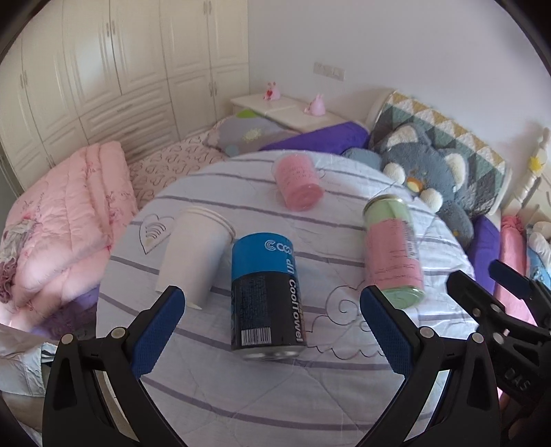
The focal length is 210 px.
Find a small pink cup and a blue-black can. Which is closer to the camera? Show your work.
Small pink cup: pixel (295, 174), depth ~ 27.6 cm
Blue-black can: pixel (267, 308), depth ~ 15.5 cm
Depths: 15.5 < 27.6
Closer: blue-black can
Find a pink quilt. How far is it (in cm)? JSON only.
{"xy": [98, 213], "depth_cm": 57.9}
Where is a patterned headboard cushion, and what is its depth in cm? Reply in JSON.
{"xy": [435, 124], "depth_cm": 62.6}
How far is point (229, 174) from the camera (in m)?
0.355
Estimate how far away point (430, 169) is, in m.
0.600
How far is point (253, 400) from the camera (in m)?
0.145
